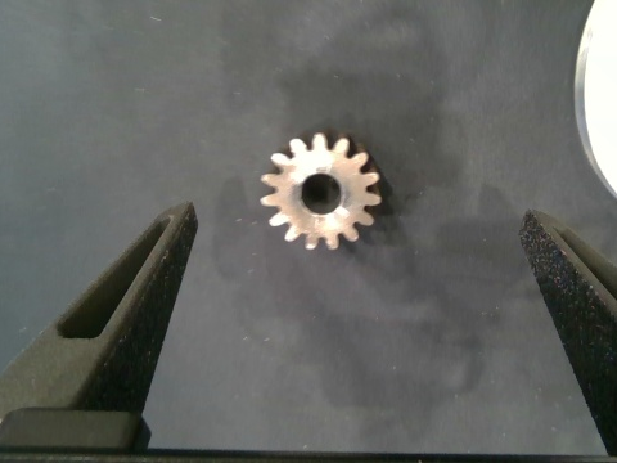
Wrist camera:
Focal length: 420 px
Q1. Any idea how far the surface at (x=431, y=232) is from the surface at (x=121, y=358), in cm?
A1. 13.4 centimetres.

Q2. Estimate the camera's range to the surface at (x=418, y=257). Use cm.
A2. 18.2 centimetres.

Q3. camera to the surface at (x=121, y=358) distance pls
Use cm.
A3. 7.9 centimetres.

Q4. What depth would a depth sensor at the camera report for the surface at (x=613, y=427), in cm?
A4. 8.1 centimetres.

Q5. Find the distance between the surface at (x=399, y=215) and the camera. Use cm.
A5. 17.6 centimetres.

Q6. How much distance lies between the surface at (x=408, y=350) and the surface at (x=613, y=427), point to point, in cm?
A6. 11.8 centimetres.

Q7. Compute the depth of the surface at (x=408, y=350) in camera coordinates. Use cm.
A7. 19.7 centimetres.

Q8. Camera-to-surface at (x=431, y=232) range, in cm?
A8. 17.7 centimetres.

